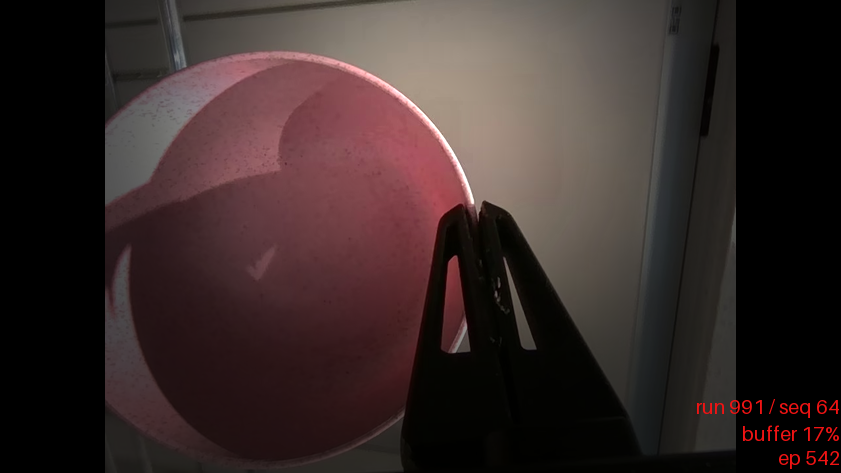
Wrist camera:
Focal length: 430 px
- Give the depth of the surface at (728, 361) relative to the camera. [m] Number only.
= 0.213
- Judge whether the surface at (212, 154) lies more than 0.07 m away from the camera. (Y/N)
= Y.
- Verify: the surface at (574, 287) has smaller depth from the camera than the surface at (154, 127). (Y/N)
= N.
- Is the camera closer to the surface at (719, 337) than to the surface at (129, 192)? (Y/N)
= N.
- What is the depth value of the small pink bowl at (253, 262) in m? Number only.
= 0.194
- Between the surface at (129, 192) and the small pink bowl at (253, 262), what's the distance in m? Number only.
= 0.052
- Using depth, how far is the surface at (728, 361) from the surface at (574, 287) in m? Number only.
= 0.088
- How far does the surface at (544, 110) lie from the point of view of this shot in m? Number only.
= 0.225
